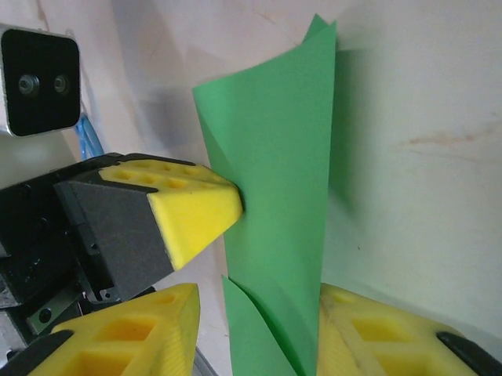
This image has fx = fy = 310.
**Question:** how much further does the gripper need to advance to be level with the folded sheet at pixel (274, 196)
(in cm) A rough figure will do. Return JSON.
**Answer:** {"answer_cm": 4}

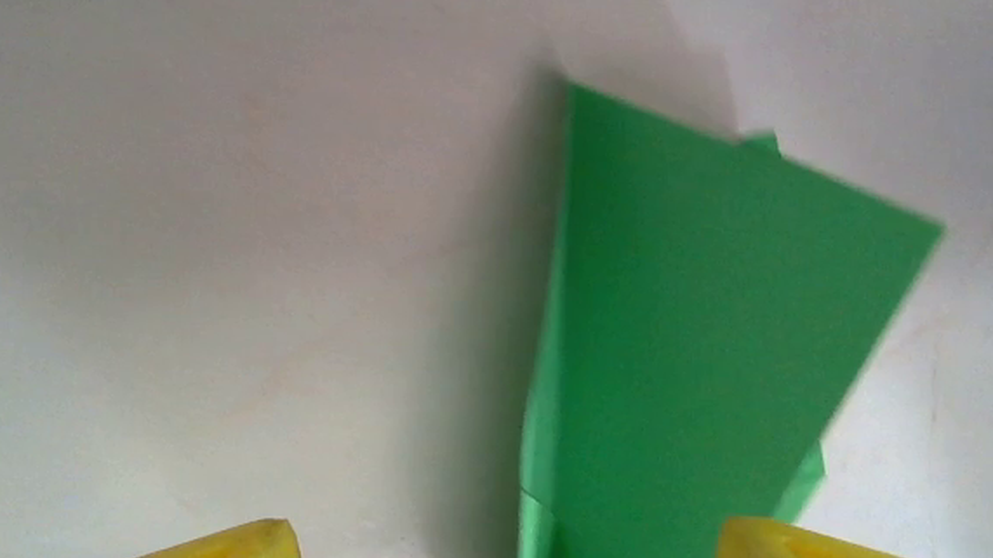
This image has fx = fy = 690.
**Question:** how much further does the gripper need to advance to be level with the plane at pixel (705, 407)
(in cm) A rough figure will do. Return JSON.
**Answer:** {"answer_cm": 5}

